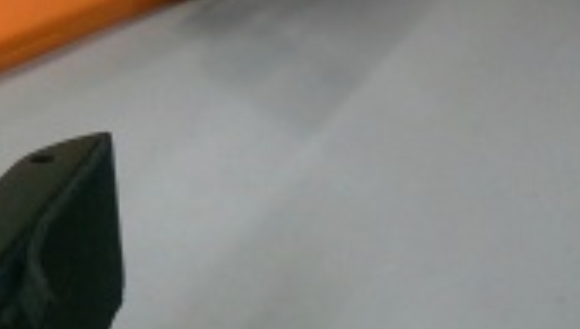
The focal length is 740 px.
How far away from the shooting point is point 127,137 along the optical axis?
186 millimetres

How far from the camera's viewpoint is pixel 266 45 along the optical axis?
212mm

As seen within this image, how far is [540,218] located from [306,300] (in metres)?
0.07

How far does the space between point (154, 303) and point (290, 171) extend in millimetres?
49

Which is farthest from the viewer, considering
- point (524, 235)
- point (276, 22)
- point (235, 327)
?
point (276, 22)

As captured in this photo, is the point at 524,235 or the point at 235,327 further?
the point at 524,235

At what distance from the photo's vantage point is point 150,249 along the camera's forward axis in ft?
0.56

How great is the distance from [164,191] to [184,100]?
0.095 ft

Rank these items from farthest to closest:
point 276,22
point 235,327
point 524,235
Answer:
point 276,22, point 524,235, point 235,327

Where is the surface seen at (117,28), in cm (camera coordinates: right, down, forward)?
(-4.7, -3.7, 20.4)

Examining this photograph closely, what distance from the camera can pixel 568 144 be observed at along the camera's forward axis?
8.37 inches

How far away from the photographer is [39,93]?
188mm

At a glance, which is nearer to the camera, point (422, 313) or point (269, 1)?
point (422, 313)

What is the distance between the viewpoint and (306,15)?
0.22m

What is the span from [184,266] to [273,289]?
2.1cm

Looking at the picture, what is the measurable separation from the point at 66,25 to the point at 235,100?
4.8 centimetres

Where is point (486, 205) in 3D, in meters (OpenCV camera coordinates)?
(0.053, 0.011, 0.196)

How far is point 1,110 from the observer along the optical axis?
184 millimetres

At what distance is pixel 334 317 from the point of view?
0.17m

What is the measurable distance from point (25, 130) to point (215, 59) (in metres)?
0.05

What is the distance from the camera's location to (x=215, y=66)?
0.20m

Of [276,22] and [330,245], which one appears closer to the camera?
[330,245]

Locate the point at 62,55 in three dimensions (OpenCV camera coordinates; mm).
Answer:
(-60, -29, 196)
